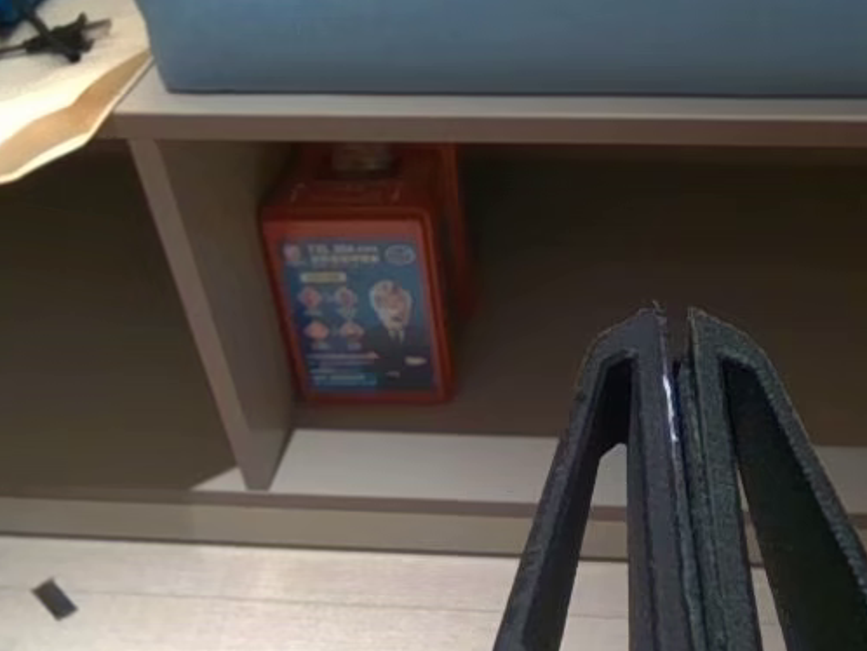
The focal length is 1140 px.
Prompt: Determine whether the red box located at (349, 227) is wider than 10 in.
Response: no

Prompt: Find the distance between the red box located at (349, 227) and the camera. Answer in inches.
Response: The red box located at (349, 227) lies at roughly 34.3 in from the camera.

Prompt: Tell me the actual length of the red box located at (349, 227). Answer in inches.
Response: The longest side of the red box located at (349, 227) is approximately 7.6 in.

